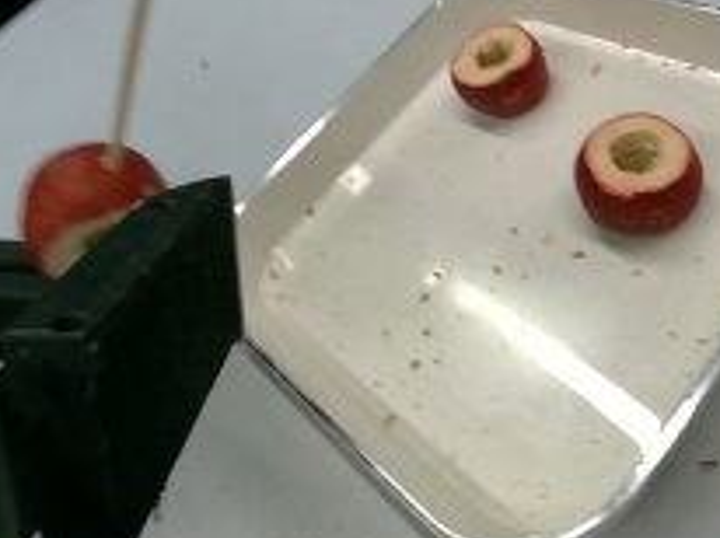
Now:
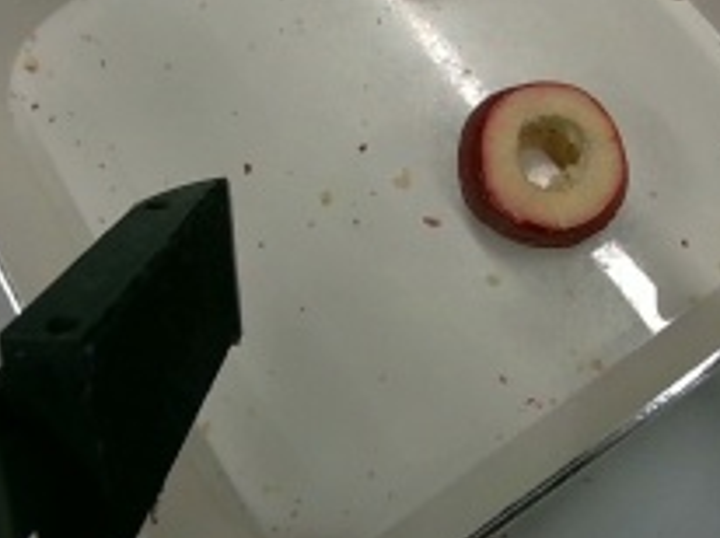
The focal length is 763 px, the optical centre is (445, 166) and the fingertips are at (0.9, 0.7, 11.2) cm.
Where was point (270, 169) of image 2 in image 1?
[453, 269]
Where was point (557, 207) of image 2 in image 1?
[654, 177]
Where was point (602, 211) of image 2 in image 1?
[687, 170]
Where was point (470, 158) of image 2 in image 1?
[583, 176]
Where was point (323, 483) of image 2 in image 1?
[559, 464]
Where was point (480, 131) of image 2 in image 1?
[583, 157]
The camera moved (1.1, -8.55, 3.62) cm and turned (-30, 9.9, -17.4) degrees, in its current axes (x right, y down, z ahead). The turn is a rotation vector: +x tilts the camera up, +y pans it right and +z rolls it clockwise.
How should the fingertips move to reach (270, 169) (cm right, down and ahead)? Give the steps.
In image 1: (453, 269)
Lens distortion: small
Corrected for the turn = (453, 269) rotated by (30, -9.9, 17.4) degrees = (346, -168)
Parallax in y = -168 - 169 = -337 px
Pixels from centre = -168 - 166 = -334 px
Depth = (focal length * move down - pixels from centre * move ahead) / parallax = (763 * (-8.55) - (-334) * 3.62) / (-337) = (-6523.65 - (-1209.08)) / (-337) = -5314.57 / (-337) = 15.8 cm
Right of the camera = (x - centre x) * depth / focal length = (270 - 445) * 15.8 / 763 = -3.6 cm
Down from the camera = (y - centre y) * depth / focal length = (169 - 166) * 15.8 / 763 = 0.1 cm
Offset = (right, down, depth) - fingertips = (-3.6, 0.1, 15.8) - (0.9, 0.7, 11.2) = (-4.5, -0.6, 4.6) cm
Would the fingertips close on that exact spot? no
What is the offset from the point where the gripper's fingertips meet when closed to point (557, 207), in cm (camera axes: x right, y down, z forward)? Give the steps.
In image 1: (654, 177)
Lens distortion: small
Corrected for the turn = (654, 177) rotated by (30, -9.9, 17.4) degrees = (584, -195)
Parallax in y = -195 - 207 = -402 px
Pixels from centre = -195 - 166 = -361 px
Depth = (focal length * move down - pixels from centre * move ahead) / parallax = (763 * (-8.55) - (-361) * 3.62) / (-402) = (-6523.65 - (-1306.82)) / (-402) = -5216.83 / (-402) = 13.0 cm
Right of the camera = (x - centre x) * depth / focal length = (557 - 445) * 13.0 / 763 = 1.9 cm
Down from the camera = (y - centre y) * depth / focal length = (207 - 166) * 13.0 / 763 = 0.7 cm
Offset = (right, down, depth) - fingertips = (1.9, 0.7, 13.0) - (0.9, 0.7, 11.2) = (1.0, 0.0, 1.8) cm
Would the fingertips close on that exact spot? no
